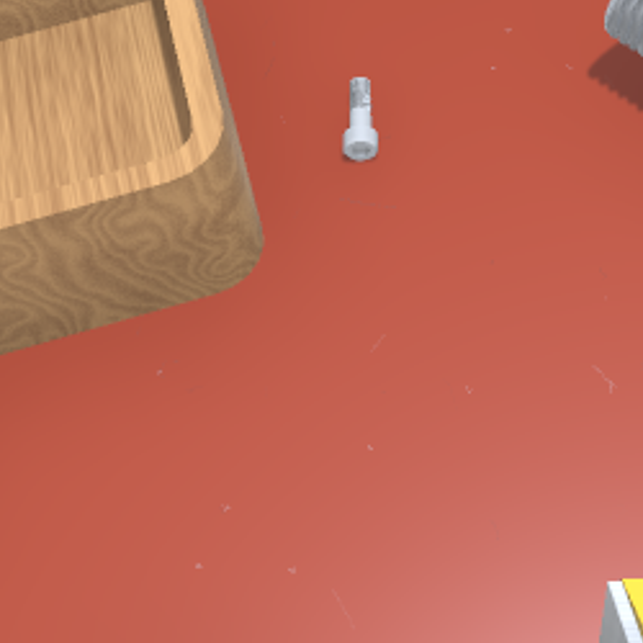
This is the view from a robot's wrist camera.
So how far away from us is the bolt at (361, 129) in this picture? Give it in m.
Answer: Maybe 0.313 m.
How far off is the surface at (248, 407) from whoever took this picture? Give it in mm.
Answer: About 287 mm.
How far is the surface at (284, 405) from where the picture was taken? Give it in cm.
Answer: About 28.6 cm.
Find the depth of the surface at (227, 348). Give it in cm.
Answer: 29.6 cm.
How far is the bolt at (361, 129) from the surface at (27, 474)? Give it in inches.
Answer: The distance is about 4.8 in.
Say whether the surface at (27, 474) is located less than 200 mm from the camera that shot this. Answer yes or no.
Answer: No
